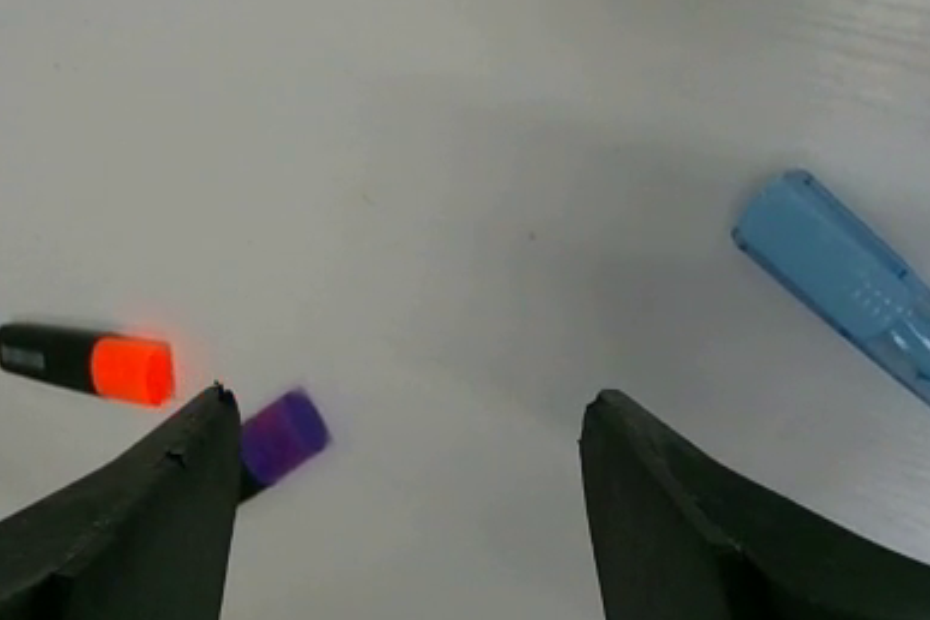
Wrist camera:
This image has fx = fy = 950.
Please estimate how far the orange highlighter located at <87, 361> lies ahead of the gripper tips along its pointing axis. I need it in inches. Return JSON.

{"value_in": 6.1}

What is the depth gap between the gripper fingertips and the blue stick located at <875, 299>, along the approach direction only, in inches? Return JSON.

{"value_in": 2.9}

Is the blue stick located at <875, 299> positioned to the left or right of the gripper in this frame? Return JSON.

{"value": "right"}

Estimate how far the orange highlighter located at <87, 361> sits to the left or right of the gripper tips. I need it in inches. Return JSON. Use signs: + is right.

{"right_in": -5.6}

